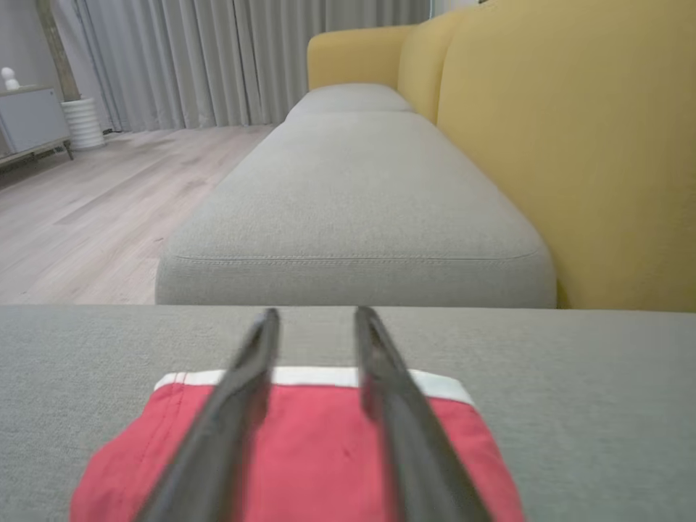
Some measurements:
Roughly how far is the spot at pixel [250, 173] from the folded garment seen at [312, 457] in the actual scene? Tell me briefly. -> That's roughly 0.637 metres.
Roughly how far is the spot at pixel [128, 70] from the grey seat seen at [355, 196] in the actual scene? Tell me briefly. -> That's roughly 3.593 metres.
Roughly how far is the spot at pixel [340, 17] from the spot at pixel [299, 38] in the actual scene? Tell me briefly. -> That's roughly 0.366 metres.
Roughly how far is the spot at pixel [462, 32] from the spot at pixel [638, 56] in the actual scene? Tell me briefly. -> That's roughly 0.817 metres.
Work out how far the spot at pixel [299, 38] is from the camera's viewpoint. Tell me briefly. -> Approximately 3.063 metres.
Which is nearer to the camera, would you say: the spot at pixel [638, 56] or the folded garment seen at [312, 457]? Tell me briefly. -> Should be the folded garment seen at [312, 457].
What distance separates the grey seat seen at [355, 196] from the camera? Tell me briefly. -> It's about 0.559 metres away.
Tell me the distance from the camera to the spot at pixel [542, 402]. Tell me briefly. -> Roughly 0.211 metres.
